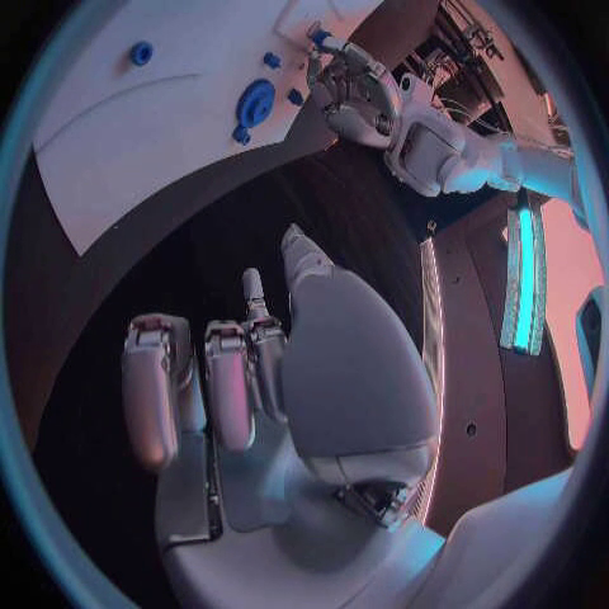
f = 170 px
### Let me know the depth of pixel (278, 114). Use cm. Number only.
23.1

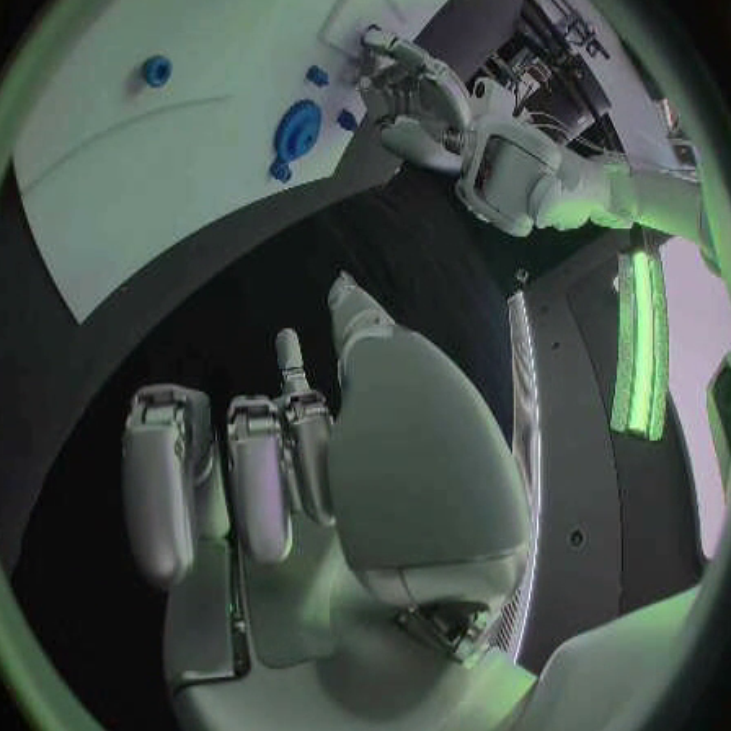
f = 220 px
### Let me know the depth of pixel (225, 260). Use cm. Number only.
26.8

